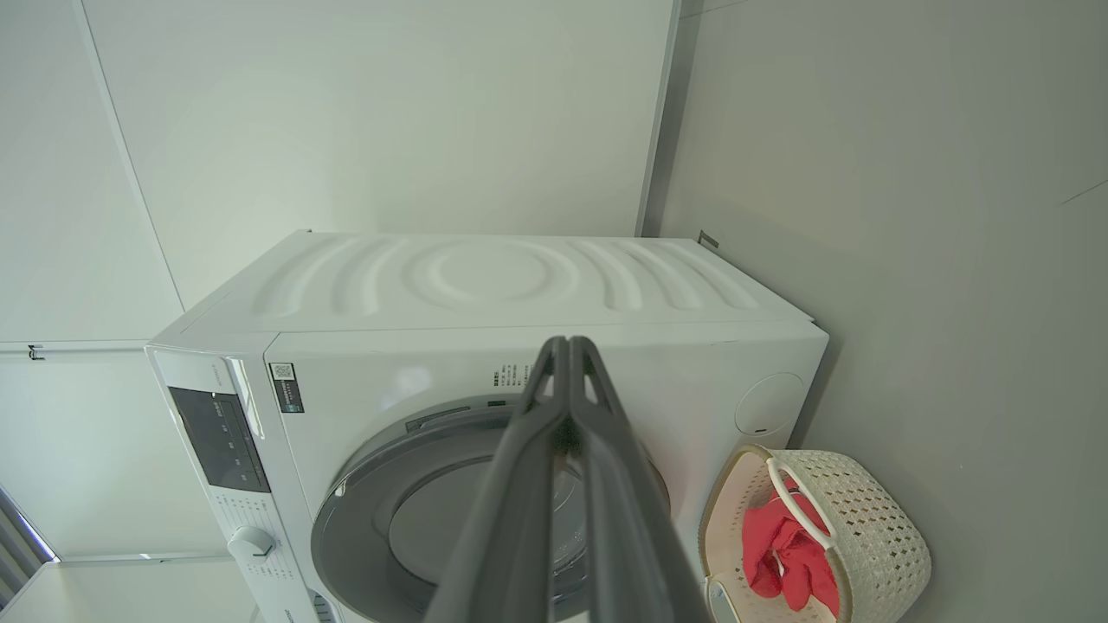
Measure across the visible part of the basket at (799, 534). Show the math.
Physical span ≈ 27.6 cm
Edge pixels: (699, 534), (919, 534)
Apparent span = 919 − 699 = 220 px
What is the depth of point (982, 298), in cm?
39.0
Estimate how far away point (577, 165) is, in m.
0.95
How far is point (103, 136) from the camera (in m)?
0.77
